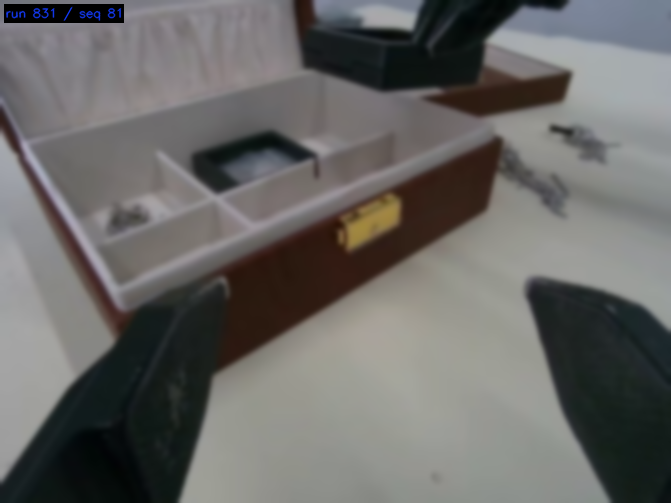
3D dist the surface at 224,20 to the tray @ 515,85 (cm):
26.9
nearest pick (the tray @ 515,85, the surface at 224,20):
surface at 224,20
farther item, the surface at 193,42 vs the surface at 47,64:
surface at 193,42
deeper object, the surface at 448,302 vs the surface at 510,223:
surface at 510,223
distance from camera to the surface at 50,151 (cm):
25.1
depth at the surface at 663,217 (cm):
27.0
